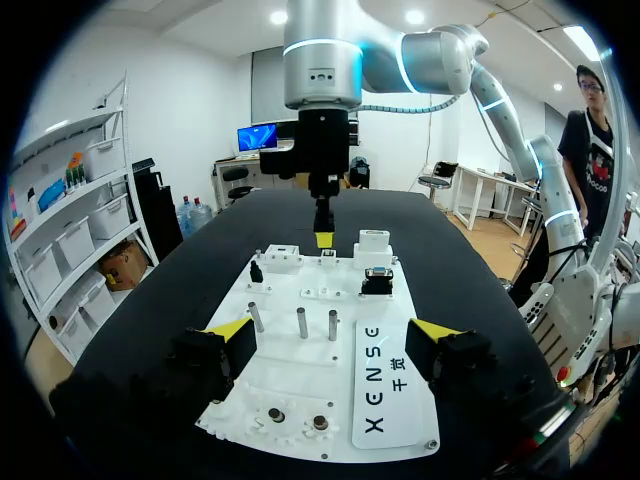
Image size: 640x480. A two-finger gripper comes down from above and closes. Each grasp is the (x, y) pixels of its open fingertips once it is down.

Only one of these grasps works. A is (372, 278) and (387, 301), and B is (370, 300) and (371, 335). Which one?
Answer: A

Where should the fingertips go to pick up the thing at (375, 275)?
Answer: [[350, 286], [402, 292]]

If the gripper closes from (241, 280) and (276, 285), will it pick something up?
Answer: Yes

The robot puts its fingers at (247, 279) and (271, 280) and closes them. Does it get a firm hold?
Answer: Yes

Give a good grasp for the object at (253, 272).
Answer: [[245, 284], [270, 279]]

